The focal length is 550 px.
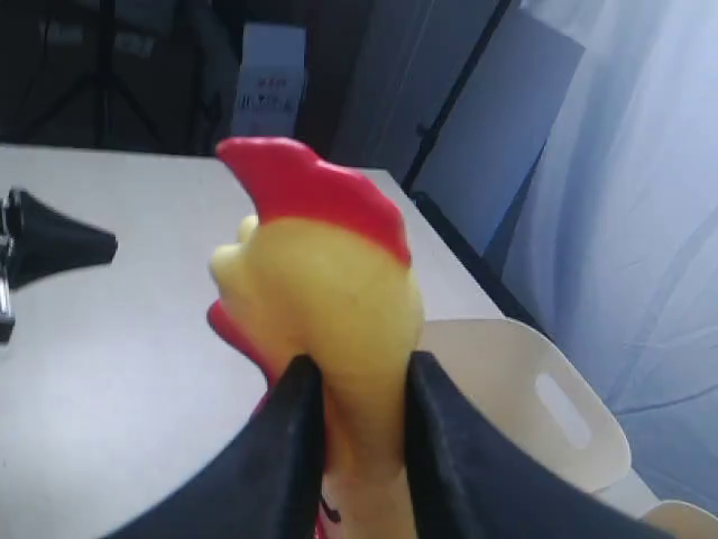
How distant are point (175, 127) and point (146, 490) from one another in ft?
5.419

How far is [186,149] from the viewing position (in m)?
2.006

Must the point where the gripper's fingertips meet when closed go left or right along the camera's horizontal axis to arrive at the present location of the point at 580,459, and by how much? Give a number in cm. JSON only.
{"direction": "right", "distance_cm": 20.6}

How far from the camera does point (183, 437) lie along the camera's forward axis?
1.683 feet

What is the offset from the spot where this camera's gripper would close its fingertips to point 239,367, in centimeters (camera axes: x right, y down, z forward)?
(-12.9, 9.7, 47.6)

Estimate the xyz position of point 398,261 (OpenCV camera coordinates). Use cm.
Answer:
(0.8, 0.3, 11.0)

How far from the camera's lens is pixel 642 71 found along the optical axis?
829 mm

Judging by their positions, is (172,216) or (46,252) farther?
(172,216)

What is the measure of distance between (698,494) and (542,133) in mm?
685

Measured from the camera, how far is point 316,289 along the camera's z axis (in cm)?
10.6

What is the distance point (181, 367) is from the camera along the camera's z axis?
22.62 inches

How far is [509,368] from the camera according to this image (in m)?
0.587

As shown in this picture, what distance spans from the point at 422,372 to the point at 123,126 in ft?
5.973

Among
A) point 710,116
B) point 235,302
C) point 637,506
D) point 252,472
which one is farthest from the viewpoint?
point 710,116

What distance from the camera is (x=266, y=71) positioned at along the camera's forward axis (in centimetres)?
165.2

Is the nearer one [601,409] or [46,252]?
[46,252]

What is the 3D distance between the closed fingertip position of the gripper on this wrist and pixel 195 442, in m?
0.445

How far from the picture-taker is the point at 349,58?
2002 millimetres

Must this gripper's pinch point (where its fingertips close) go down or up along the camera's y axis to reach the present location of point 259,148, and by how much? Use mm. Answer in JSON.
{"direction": "up", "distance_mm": 53}

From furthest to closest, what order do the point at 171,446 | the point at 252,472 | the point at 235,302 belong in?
the point at 171,446 → the point at 235,302 → the point at 252,472

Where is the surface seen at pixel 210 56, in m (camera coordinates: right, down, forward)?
(-0.470, -0.605, 1.776)

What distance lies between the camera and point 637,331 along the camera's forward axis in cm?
81.4

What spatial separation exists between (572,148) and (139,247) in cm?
75.0

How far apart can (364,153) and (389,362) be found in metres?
1.940

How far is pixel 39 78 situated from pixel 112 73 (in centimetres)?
21.9

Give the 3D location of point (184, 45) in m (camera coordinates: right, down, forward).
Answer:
(-0.559, -0.648, 1.800)

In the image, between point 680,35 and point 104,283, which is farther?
point 680,35
